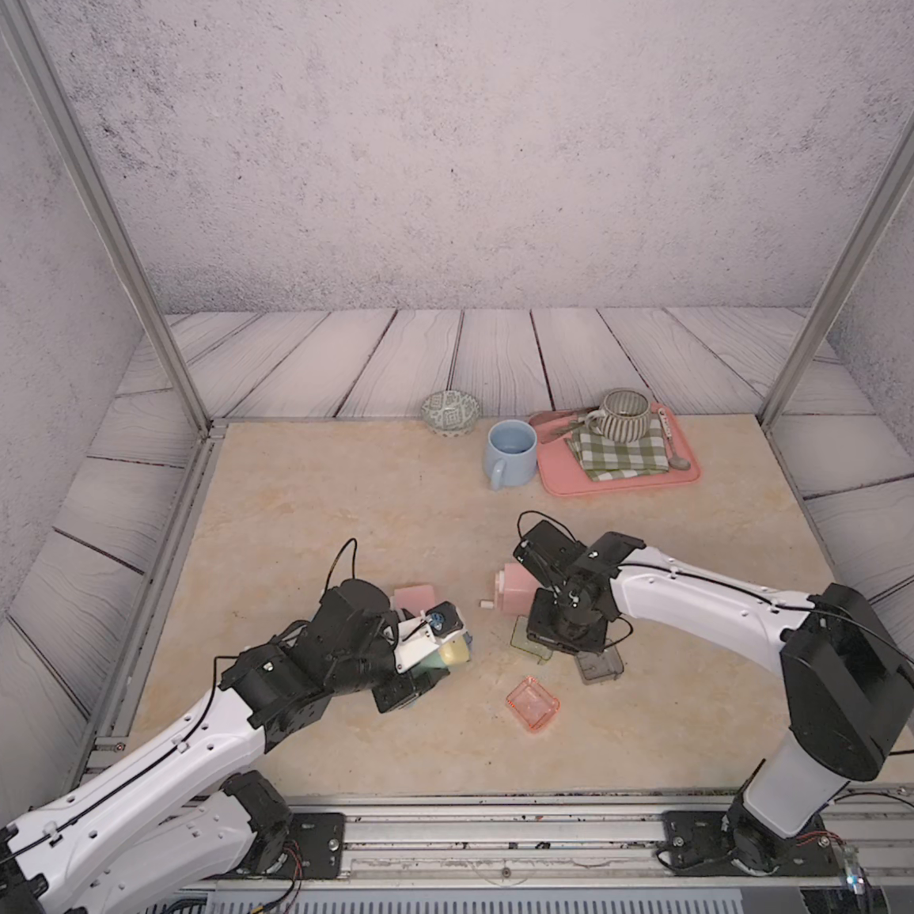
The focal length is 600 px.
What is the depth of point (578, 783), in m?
0.797
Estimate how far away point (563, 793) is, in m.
0.810
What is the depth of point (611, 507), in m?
1.105
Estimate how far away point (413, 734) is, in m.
0.839
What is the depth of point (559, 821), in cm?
77.6
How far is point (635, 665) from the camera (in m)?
0.903
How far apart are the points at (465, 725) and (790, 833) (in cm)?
40.5
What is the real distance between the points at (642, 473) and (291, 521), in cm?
65.8
